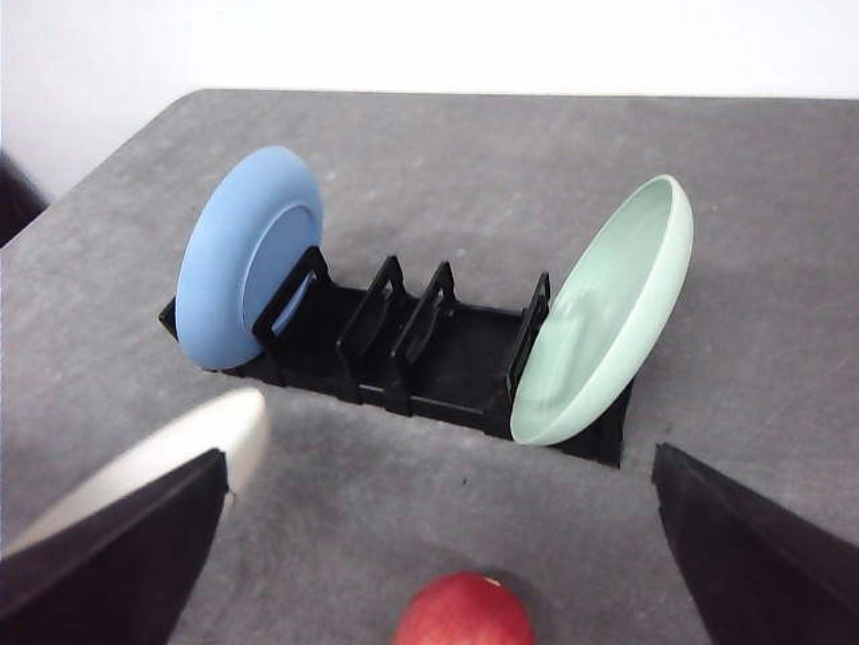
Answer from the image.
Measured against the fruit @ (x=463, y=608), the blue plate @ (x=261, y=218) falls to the left in the image.
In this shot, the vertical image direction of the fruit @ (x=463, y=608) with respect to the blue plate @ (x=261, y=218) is down.
